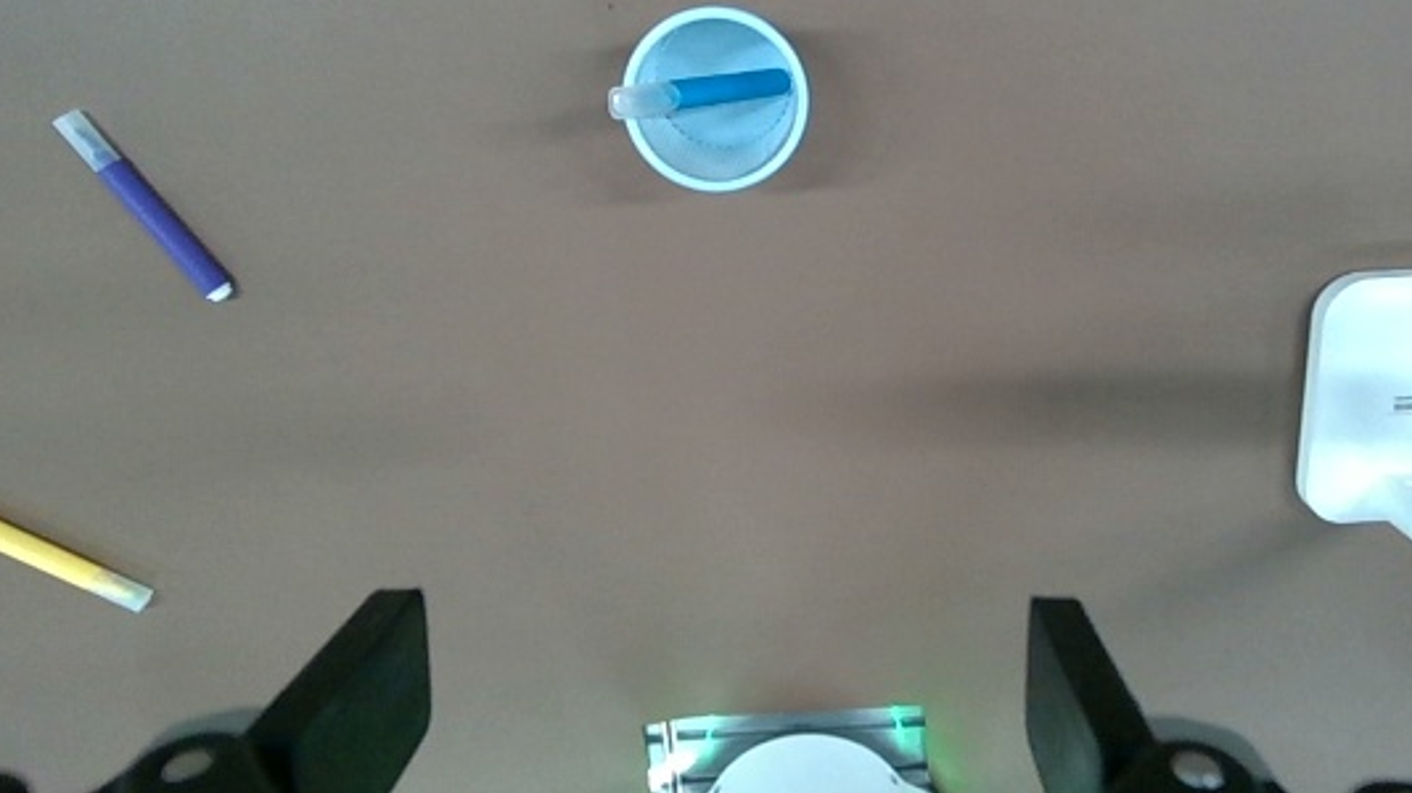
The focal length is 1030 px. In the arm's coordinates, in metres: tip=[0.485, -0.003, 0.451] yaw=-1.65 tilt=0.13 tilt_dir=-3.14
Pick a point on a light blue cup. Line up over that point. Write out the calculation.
Light blue cup: at (725, 146)
Spot straight below the gripper: (769, 161)
Gap right in the image ≈ -0.025 m
Gap up in the image ≈ 0.012 m
Image right, in the arm's axes = (cos(yaw), sin(yaw)) = (cos(-1.65), sin(-1.65)) = (-0.079, -0.997)
Image up, in the arm's axes = (-sin(yaw), cos(yaw)) = (0.997, -0.079)
Move = gap right * image right + gap up * image up = -0.025 * (-0.079, -0.997) + 0.012 * (0.997, -0.079) = (0.014, 0.024) m
Goal = tip + move = (0.485, -0.003) + (0.014, 0.024) = (0.499, 0.021) m
Distance to move = sqrt(0.014^2 + 0.024^2) = 0.028 m
Lined up before moving (within 0.02 m)? 0.028 >= 0.02, so no
